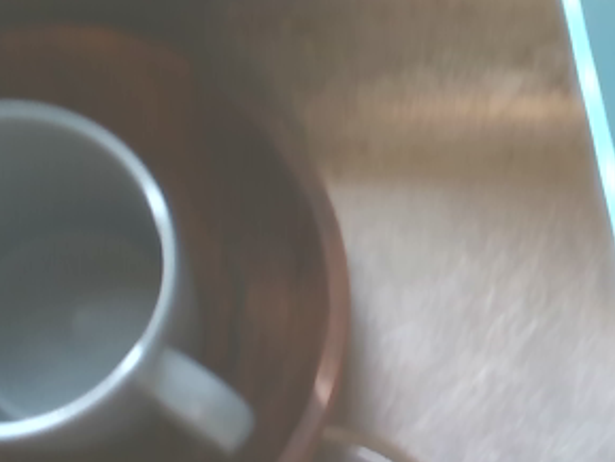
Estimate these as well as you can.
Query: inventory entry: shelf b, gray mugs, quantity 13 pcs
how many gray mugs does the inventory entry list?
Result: 13 pcs
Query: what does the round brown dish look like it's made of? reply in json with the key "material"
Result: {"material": "wood"}
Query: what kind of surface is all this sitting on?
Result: a light brownish, blurry surface
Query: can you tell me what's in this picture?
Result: a blurry close-up, seen from above, of a gray mug sitting in a round brown bowl or dish on a light brownish surface.
Query: From this vantage point, how far off is the brown wooden bowl at x=275, y=339?
Result: 39.5 cm
